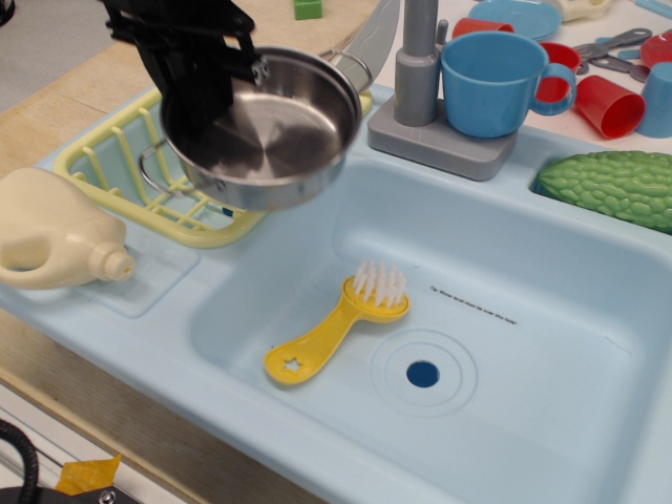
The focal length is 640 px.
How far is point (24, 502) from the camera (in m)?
0.26
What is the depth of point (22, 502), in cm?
26.2
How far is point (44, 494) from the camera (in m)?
0.26
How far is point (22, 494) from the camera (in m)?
0.27
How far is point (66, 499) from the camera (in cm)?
26.2
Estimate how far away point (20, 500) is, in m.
0.26
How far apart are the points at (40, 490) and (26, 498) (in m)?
0.006
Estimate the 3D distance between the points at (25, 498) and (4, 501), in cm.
0.8
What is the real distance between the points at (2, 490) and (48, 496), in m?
0.02
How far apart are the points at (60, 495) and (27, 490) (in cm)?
1.4
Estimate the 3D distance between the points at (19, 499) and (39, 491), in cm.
0.8
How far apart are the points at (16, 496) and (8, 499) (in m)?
0.003
